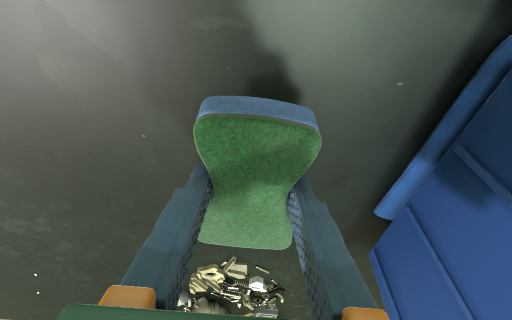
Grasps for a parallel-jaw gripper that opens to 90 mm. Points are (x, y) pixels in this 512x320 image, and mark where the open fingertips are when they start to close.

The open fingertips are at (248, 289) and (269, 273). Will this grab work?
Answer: Yes

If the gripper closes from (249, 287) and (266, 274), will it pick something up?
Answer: Yes

